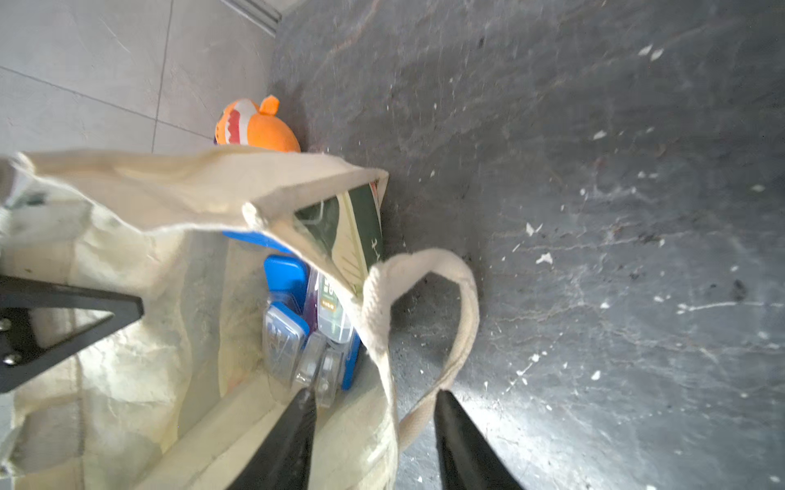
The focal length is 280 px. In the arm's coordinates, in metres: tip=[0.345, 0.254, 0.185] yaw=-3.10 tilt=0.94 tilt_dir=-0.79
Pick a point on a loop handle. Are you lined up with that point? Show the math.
Loop handle: at (464, 322)
Where the gripper would land, going straight down: (528, 343)
Gap right in the picture ≈ -0.041 m
Gap up in the picture ≈ 0.014 m
Picture right, in the arm's axes = (cos(yaw), sin(yaw)) = (cos(-3.10), sin(-3.10)) = (-0.999, -0.042)
Picture up, in the arm's axes = (-sin(yaw), cos(yaw)) = (0.042, -0.999)
Move = gap right × picture right + gap up × picture up = -0.041 × (-0.999, -0.042) + 0.014 × (0.042, -0.999) = (0.042, -0.012) m
Target = tip + move = (0.345, 0.254) + (0.042, -0.012) = (0.387, 0.242) m
Length of the move = √(0.042² + (-0.012)²) = 0.044 m
Lined up (within 0.02 m)? 0.044 ≥ 0.02, so no
